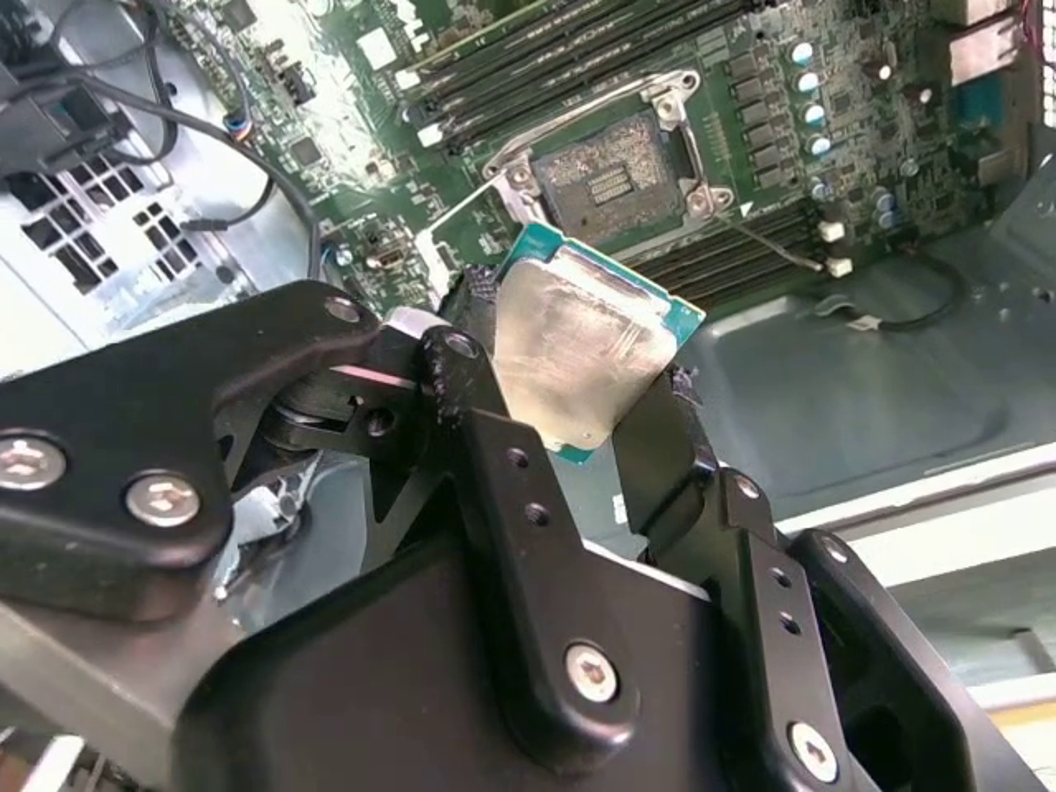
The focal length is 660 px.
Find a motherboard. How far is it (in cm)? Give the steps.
Location: (743, 149)
Opposite edges: (268, 155), (994, 155)
Span in pixels = 994 - 268 = 726 px
Real span ~ 31.8 cm
Distance from the camera = focal length * real span / span in pixels = 660 * 31.8 / 726 = 28.9 cm
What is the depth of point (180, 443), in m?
0.067
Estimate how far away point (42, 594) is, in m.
0.055
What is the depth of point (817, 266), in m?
0.320
